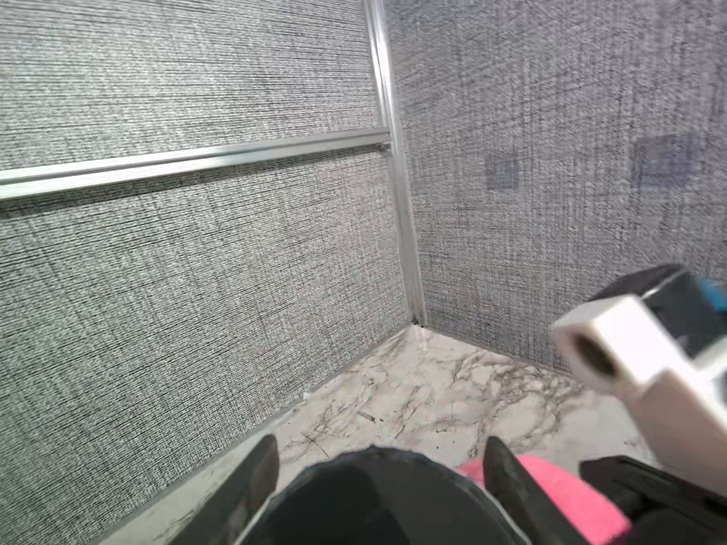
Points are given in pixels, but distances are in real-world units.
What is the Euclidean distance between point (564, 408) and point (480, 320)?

27.9cm.

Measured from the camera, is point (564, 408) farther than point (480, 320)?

No.

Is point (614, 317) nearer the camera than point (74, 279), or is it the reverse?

Point (614, 317).

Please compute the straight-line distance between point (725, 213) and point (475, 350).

42.4cm.

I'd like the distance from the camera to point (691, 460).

10.9cm.

